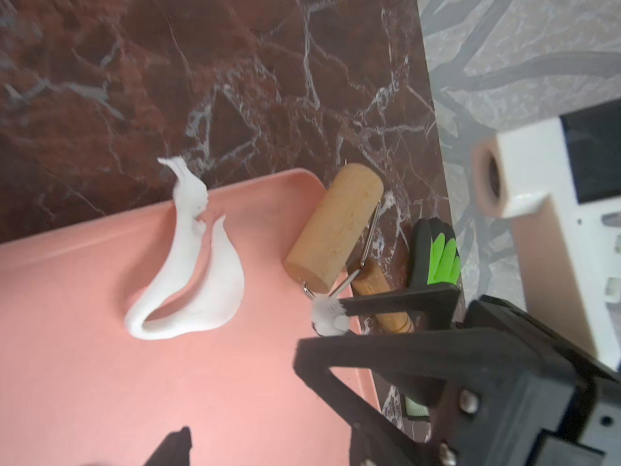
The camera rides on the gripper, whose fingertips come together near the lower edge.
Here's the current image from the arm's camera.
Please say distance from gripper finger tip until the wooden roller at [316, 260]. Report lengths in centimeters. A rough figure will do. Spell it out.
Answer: Fourteen centimetres.
